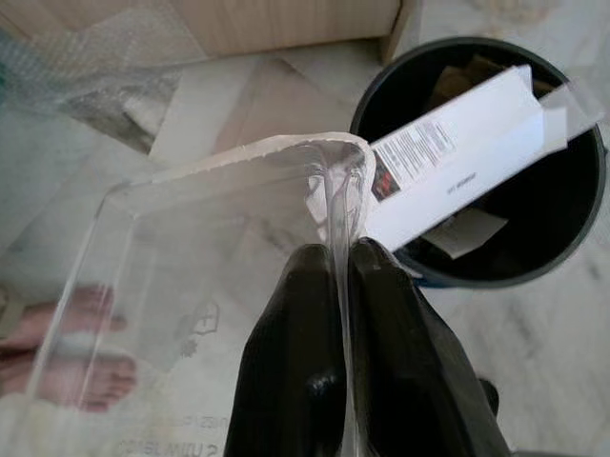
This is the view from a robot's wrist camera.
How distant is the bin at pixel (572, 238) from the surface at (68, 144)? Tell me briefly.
The distance from the surface at (68, 144) to the bin at pixel (572, 238) is 0.907 metres.

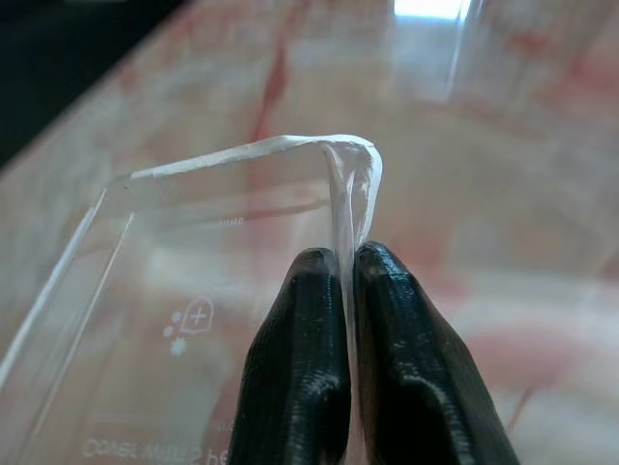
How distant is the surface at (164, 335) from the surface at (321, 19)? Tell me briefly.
The distance from the surface at (321, 19) to the surface at (164, 335) is 0.373 metres.

